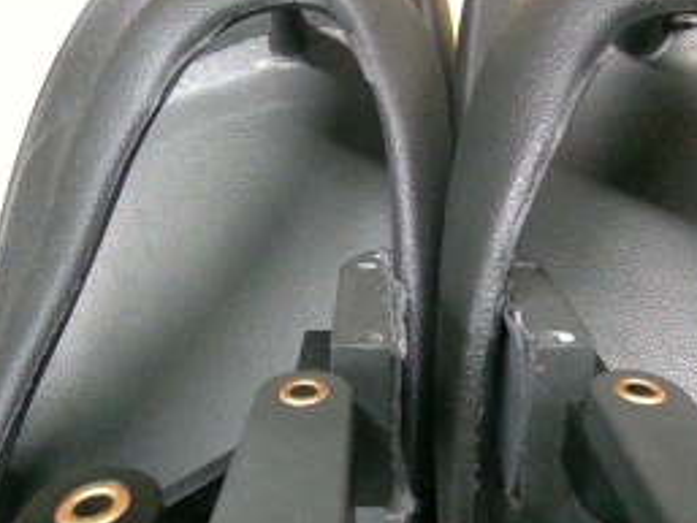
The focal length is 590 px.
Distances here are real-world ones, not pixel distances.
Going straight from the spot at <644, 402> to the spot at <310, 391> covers 4.1 centimeters.
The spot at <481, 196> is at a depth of 9.2 centimeters.
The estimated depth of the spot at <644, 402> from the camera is 6.8 centimeters.
